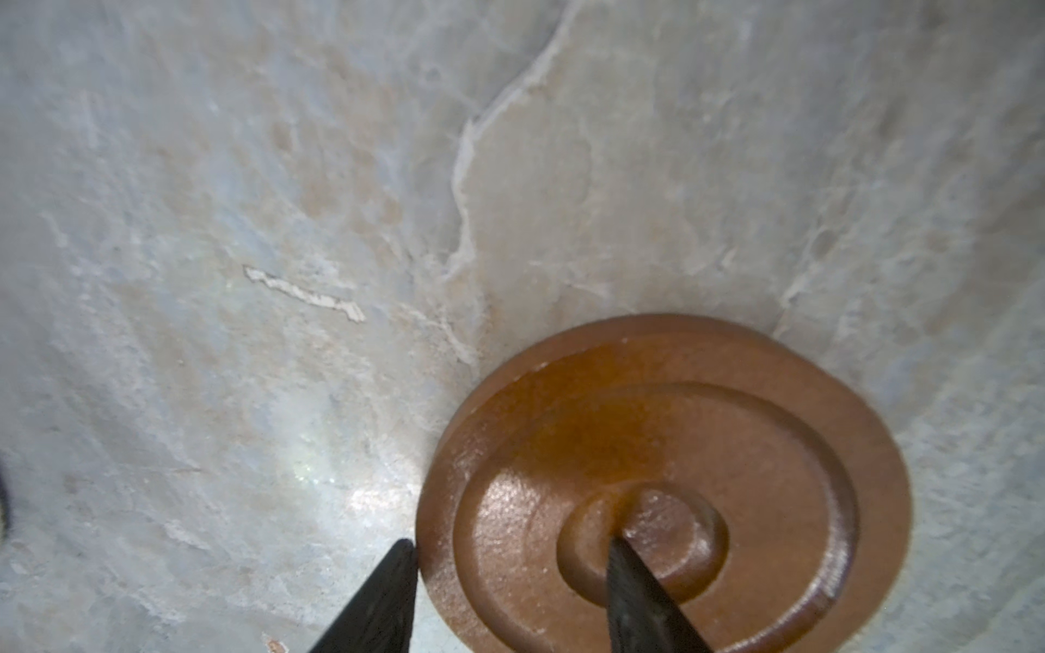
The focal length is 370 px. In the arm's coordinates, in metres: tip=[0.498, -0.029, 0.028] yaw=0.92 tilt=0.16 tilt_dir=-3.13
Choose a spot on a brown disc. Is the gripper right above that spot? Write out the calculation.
Brown disc: at (658, 429)
Where the gripper would land: (499, 561)
Offset right in the picture: about 0.034 m
Offset up in the picture: about 0.038 m
Picture right, in the arm's axes = (cos(yaw), sin(yaw)) = (cos(0.92), sin(0.92)) = (0.606, 0.796)
Picture up, in the arm's axes = (-sin(yaw), cos(yaw)) = (-0.796, 0.606)
Move = offset right * picture right + offset up * picture up = 0.034 * (0.606, 0.796) + 0.038 * (-0.796, 0.606) = (-0.010, 0.050) m
Target = tip + move = (0.498, -0.029) + (-0.010, 0.050) = (0.488, 0.021) m
Distance to move = sqrt((-0.010)^2 + 0.050^2) = 0.051 m
Lined up (within 0.02 m)? 0.051 >= 0.02, so no
